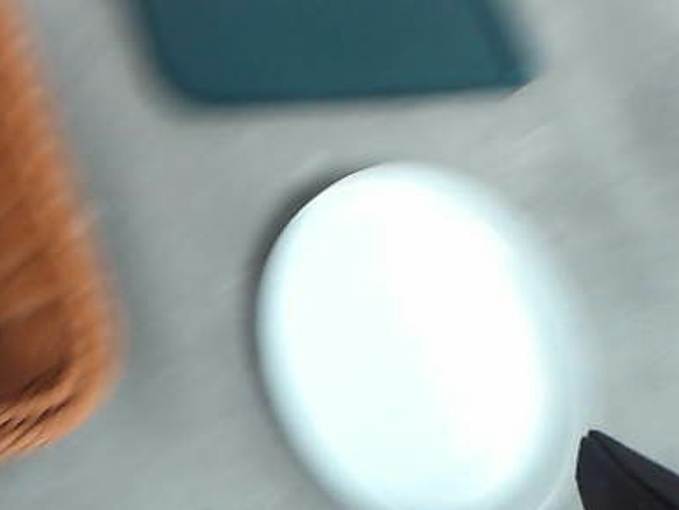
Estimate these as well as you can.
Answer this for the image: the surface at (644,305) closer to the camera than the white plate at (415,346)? nope
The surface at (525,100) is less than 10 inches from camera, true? nope
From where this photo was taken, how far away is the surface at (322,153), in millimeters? approximately 427 millimeters
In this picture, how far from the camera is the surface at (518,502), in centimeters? approximately 39.4 centimeters
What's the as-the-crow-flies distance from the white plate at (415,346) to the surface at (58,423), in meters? approximately 0.203 meters
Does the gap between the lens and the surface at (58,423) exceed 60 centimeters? nope
